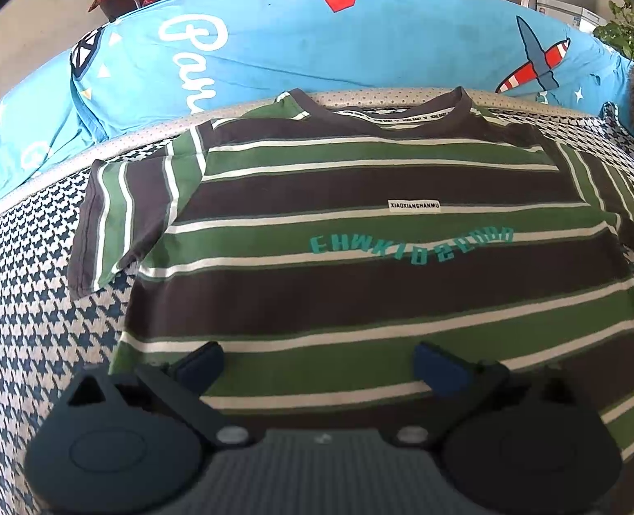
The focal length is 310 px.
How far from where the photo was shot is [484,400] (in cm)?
6.9

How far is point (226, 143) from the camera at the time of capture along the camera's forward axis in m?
0.25

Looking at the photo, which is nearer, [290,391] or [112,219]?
[290,391]

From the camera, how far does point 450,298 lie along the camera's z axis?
0.527 feet

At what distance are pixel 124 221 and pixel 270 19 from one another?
27.0 centimetres

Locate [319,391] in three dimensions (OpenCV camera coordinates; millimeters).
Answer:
(1, 64, 135)

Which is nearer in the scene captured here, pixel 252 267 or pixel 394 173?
pixel 252 267

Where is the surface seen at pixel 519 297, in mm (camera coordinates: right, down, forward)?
(124, 23, 156)

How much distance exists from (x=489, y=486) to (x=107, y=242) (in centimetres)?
27.1

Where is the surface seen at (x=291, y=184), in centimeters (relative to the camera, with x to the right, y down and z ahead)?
(-1.9, -5.4, 22.1)

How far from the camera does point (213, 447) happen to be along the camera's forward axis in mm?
56

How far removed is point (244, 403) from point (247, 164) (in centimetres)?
17.7

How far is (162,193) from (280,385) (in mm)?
177

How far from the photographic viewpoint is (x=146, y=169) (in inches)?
9.28

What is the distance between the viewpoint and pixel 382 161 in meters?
0.23

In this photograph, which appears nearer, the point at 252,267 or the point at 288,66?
the point at 252,267

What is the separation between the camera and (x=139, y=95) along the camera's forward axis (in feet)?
0.95

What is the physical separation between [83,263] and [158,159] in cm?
11.4

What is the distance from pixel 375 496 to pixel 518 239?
0.20 metres

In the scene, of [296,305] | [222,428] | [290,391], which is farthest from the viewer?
[296,305]

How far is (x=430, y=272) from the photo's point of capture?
17.2 cm

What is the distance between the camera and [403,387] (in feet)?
0.44

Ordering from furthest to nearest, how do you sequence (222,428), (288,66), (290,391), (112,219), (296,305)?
(288,66)
(112,219)
(296,305)
(290,391)
(222,428)
